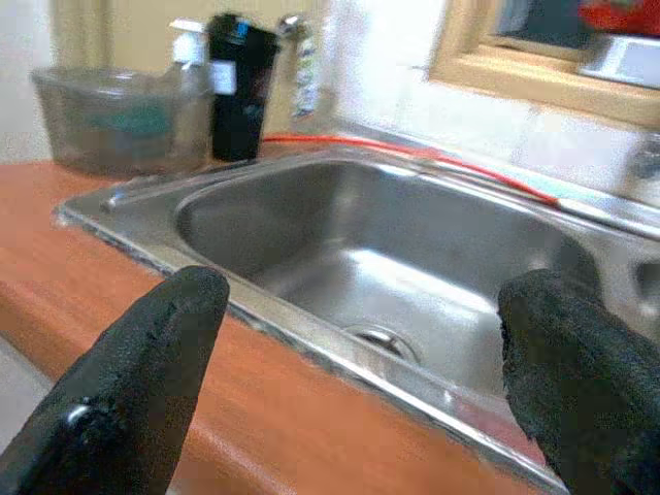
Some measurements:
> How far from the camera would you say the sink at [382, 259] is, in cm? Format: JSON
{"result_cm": 61.4}
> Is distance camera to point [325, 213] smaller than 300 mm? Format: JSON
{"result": false}
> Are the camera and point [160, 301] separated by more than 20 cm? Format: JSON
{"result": false}
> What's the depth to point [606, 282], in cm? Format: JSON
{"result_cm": 38.0}
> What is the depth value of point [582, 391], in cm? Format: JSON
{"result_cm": 7.0}
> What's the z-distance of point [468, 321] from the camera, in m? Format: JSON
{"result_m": 0.550}
